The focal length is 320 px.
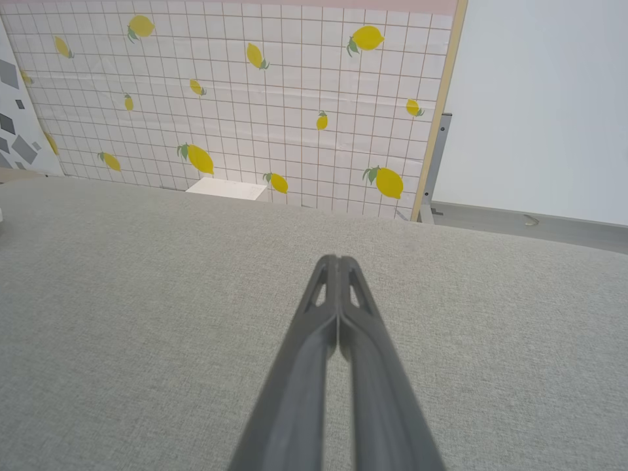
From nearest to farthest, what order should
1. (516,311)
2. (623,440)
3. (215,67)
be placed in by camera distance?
(623,440), (516,311), (215,67)

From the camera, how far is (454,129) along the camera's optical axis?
96.3 cm

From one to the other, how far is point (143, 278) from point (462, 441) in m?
0.305

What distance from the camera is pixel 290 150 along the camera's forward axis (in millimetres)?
935

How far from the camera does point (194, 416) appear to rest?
0.218m

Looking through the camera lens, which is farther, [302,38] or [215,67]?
[215,67]

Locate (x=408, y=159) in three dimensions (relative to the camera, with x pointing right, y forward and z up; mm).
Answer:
(258, 868, 207)

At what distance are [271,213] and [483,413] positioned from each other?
12.96 inches

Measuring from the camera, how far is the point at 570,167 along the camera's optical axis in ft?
3.085

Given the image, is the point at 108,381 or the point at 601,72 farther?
the point at 601,72

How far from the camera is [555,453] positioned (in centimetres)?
19.6

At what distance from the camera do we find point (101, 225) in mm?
406

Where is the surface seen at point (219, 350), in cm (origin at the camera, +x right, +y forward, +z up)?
(-7.4, 25.7, -9.1)

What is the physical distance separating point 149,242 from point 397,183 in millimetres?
701

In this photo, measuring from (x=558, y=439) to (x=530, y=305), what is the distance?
0.433 feet

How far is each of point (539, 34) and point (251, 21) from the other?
733 millimetres

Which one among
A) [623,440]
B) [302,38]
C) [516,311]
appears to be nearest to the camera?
[623,440]

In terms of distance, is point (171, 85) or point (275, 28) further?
point (171, 85)

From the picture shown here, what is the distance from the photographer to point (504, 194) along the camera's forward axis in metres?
1.032

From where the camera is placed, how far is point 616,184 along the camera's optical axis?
3.058 ft

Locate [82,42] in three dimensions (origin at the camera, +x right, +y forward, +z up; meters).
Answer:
(-0.648, 0.898, 0.540)

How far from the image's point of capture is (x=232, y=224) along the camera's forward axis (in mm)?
417

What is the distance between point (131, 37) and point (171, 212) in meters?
0.715
